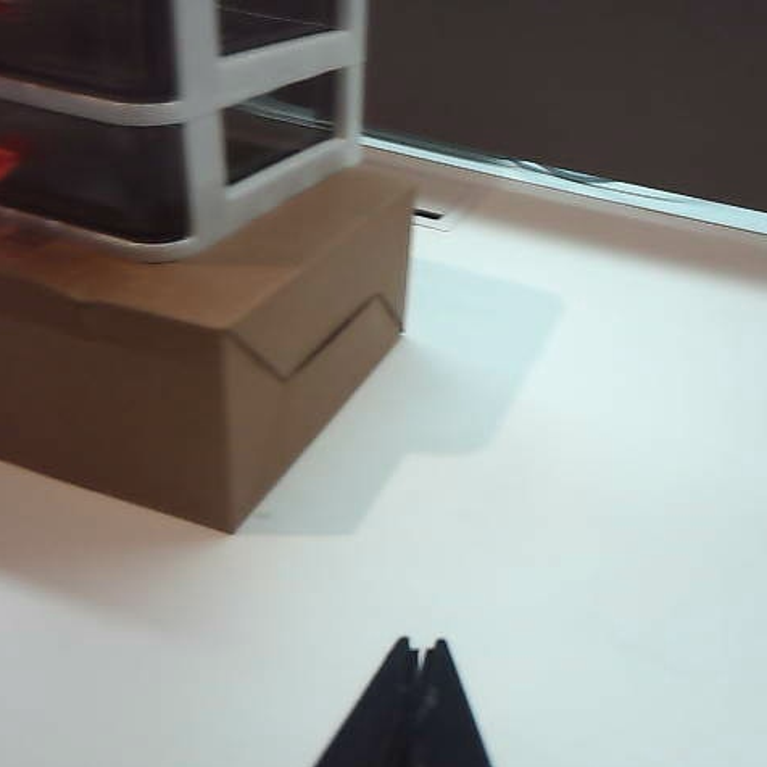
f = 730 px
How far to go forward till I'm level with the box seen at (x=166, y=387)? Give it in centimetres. 15
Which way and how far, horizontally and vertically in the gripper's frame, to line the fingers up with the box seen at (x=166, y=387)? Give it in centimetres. 11 to the left and 5 down
